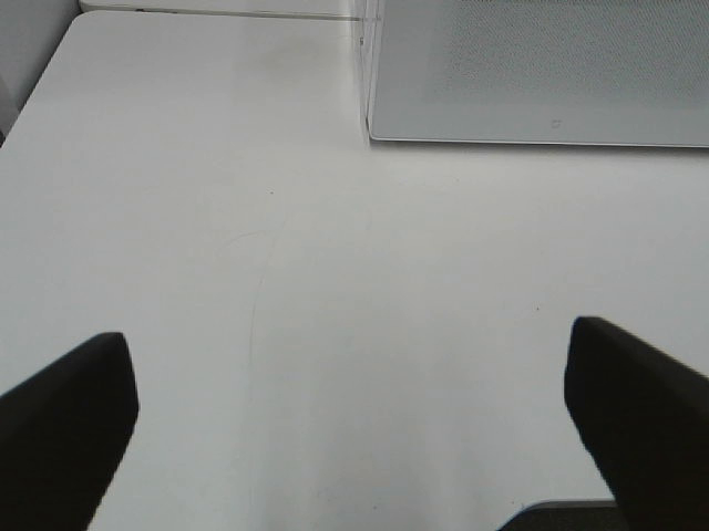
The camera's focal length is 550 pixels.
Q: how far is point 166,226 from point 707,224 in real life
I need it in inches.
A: Straight line: 18.9 inches.
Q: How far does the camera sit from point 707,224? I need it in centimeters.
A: Close to 49.8 centimeters.
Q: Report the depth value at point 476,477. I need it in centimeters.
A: About 34.8 centimeters.
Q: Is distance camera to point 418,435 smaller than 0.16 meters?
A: nope
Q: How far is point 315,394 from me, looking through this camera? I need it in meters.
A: Estimated at 0.379 meters.
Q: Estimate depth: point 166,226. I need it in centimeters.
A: Close to 47.5 centimeters.
